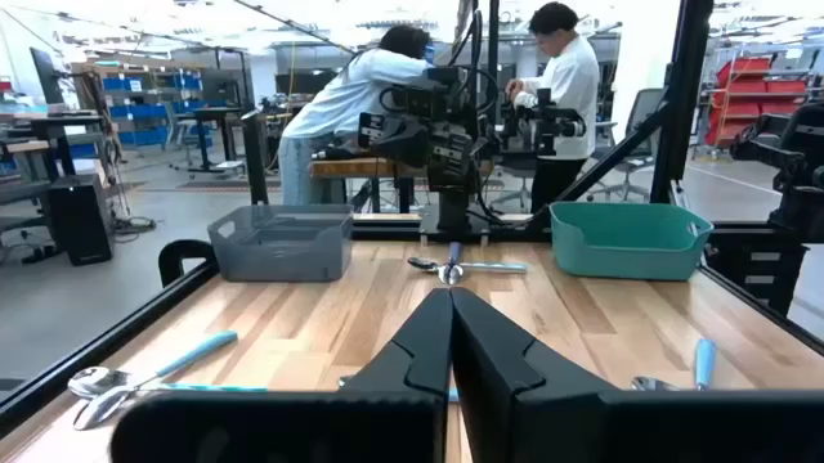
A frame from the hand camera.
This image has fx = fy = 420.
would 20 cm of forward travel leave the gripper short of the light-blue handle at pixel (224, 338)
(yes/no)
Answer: yes
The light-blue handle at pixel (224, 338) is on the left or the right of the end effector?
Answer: Looks like left.
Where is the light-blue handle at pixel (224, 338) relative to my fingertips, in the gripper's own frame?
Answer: It's 21.9 cm to the left, 20.6 cm down and 29.0 cm forward in the gripper's frame.
